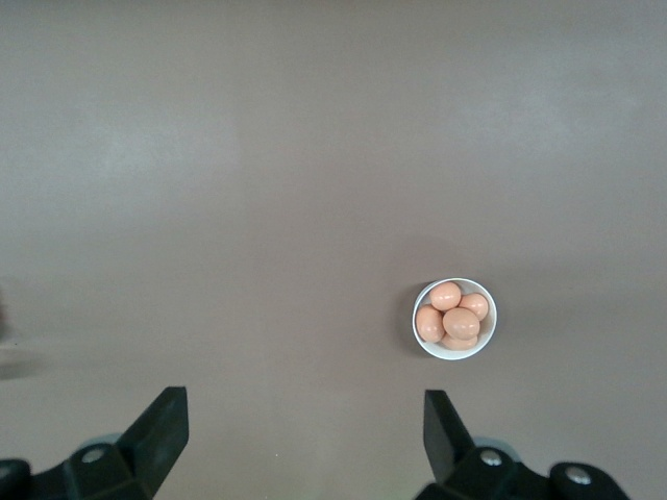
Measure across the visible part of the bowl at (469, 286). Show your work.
Real size ~ 11.5 cm
Edges: (454, 278), (454, 359)
Size in pixels = 359 - 278 = 81 px
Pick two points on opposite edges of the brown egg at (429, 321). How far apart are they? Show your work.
Real size ~ 5.2 cm
Edges: (426, 305), (433, 342)
Size in pixels = sqrt((433 - 426)**2 + (342 - 305)**2) = 38 px
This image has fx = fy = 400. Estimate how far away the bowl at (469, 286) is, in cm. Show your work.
Depth = focal length * real size / size in pixels = 400 * 11.5 / 81 = 56.8 cm
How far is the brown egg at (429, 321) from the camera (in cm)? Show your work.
Depth = focal length * real size / size in pixels = 400 * 5.2 / 38 = 54.7 cm
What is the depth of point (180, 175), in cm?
56.5
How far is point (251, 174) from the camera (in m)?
0.567
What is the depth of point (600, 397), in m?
0.630
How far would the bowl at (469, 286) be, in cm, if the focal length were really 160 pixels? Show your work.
Depth = focal length * real size / size in pixels = 160 * 11.5 / 81 = 22.7 cm
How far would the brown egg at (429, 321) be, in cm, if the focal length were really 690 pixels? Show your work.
Depth = focal length * real size / size in pixels = 690 * 5.2 / 38 = 94.4 cm
